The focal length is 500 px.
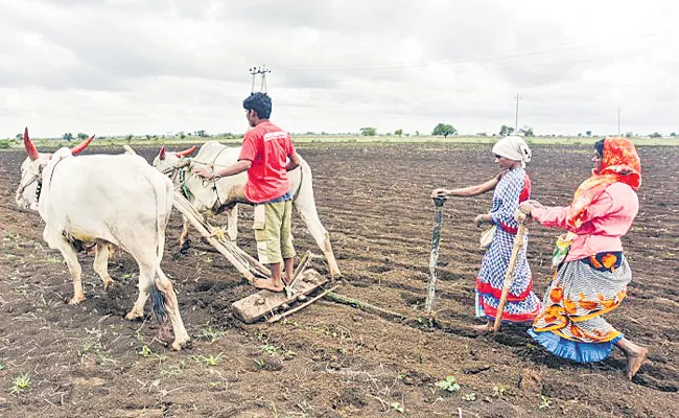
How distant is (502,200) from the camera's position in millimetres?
4605

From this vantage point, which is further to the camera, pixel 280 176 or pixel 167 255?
pixel 167 255

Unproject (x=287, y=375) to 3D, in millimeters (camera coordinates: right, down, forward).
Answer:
(-421, 1358, 4043)

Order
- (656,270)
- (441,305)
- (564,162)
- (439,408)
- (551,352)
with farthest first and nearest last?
(564,162) > (656,270) > (441,305) > (551,352) > (439,408)

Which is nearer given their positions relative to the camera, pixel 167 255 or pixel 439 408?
pixel 439 408

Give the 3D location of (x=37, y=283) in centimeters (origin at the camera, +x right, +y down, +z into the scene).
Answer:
(-375, 93, 615)

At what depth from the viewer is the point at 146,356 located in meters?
4.40

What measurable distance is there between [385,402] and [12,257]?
6234mm

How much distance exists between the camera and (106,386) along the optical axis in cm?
390

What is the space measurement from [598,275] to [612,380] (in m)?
0.86

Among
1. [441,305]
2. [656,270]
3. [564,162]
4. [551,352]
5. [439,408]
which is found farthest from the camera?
[564,162]

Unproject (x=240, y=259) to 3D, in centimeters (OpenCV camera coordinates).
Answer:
(-115, 59, 578)

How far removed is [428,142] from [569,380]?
1766 inches

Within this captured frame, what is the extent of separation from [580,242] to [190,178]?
16.8 feet

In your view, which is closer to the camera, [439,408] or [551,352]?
[439,408]

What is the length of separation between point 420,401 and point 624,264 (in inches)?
81.4

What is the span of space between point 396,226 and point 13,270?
6.01 metres

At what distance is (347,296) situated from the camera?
19.0 ft

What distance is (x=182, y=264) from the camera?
708 centimetres

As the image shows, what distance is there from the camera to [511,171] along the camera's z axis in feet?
15.1

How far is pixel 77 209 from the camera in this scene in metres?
4.96

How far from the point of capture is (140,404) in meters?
3.62

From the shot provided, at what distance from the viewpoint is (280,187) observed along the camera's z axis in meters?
5.18
